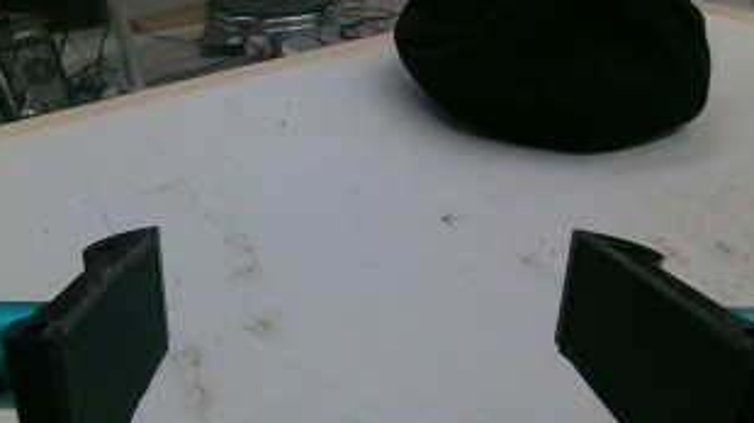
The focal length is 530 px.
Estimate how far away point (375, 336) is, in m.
0.244
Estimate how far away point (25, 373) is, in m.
0.065
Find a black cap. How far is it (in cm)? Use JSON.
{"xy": [555, 44], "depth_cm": 35.4}
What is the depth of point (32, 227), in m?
0.314
